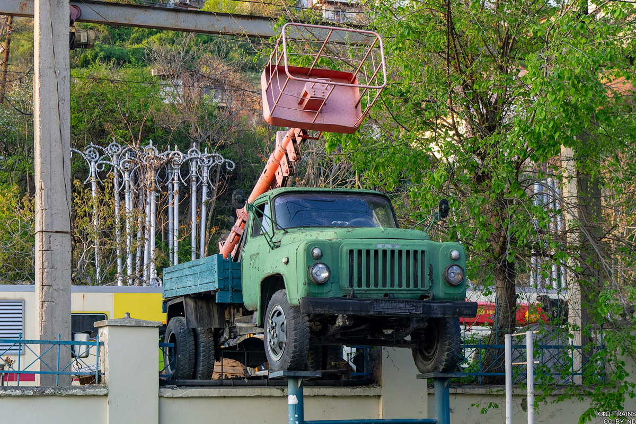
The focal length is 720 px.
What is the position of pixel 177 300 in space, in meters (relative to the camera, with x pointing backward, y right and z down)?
(-11.44, -2.24, 1.41)

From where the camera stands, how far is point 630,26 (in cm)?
1091

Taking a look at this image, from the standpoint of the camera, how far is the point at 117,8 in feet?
48.0

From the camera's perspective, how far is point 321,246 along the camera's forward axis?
7.73 meters

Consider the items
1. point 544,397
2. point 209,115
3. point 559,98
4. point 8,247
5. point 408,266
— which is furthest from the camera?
point 209,115

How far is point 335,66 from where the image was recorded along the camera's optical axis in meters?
12.7

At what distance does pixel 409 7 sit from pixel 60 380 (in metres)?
8.23

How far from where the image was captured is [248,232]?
10016 millimetres

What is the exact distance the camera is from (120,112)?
27312 mm

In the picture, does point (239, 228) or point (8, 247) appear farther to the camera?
point (8, 247)

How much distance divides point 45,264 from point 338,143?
5.19 m

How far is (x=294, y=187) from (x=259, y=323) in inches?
72.7

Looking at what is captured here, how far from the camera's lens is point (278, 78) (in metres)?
9.85

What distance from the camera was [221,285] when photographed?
32.6 ft

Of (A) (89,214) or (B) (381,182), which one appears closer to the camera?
(B) (381,182)

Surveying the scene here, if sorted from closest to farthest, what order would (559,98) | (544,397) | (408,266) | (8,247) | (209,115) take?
(408,266)
(559,98)
(544,397)
(8,247)
(209,115)

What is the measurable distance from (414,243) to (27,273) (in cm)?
1555

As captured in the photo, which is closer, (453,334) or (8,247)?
(453,334)

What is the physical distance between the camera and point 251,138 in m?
31.3

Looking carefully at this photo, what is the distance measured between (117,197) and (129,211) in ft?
2.70

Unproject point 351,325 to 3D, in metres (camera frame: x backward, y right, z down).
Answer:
(-7.96, 0.37, 1.26)

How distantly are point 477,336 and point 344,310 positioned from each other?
9685 mm

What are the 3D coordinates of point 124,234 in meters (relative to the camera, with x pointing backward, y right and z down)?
(-20.31, -5.47, 0.64)
